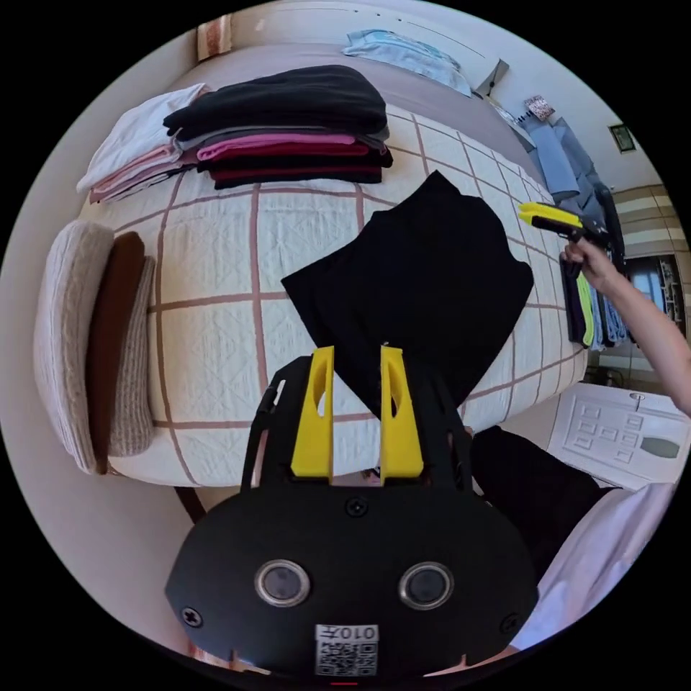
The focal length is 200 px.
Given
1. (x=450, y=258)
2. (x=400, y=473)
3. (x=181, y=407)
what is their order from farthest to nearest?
1. (x=450, y=258)
2. (x=181, y=407)
3. (x=400, y=473)

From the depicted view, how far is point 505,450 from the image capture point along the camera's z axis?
14.08 inches

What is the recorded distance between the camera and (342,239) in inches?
11.01

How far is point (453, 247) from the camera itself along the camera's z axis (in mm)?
321

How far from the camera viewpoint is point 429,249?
309mm

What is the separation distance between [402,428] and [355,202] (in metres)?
0.342

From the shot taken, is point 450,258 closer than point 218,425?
No

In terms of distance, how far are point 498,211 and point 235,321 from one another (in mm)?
654

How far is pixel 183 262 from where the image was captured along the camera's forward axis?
228 millimetres

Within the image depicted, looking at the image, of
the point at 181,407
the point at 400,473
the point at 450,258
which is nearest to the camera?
the point at 400,473

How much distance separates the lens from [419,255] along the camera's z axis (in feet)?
0.996

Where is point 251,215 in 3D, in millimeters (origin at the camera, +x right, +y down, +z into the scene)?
(-148, -210, 247)

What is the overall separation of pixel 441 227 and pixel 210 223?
40.3 cm

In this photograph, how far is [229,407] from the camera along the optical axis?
250mm

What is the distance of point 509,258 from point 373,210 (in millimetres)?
356

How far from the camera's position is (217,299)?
24.6 cm

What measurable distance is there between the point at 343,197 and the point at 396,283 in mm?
170

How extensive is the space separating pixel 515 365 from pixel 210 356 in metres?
0.593

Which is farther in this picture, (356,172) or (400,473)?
(356,172)

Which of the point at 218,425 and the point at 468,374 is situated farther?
the point at 468,374

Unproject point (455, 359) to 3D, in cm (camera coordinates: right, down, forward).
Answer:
(19.0, 1.3, 32.3)

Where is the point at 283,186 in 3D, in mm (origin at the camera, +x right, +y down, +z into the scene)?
(-105, -270, 251)

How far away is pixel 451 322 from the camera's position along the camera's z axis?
1.049 ft
